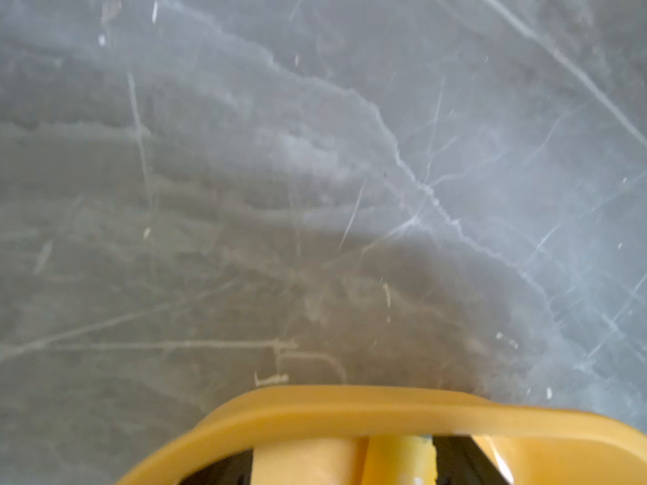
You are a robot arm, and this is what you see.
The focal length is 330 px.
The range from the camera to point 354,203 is 5.7 in.
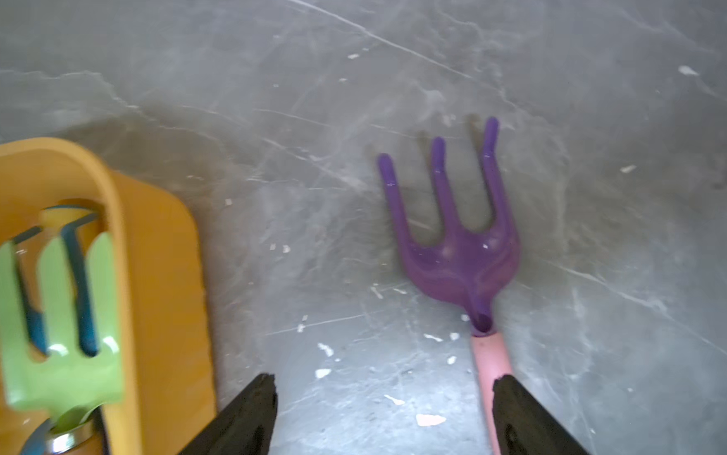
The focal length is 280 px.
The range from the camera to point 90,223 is 7.4 in.
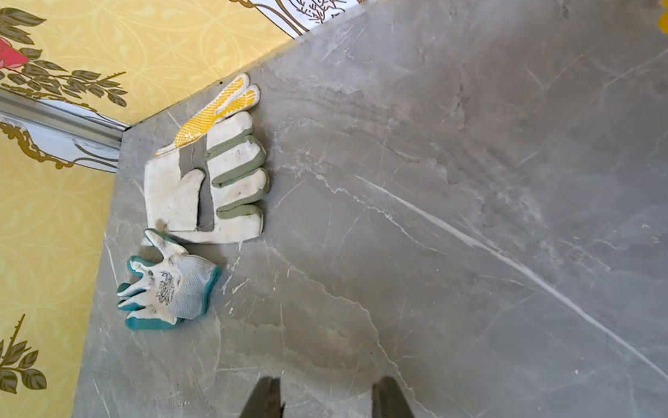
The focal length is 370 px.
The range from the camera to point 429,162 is 12.1 in.
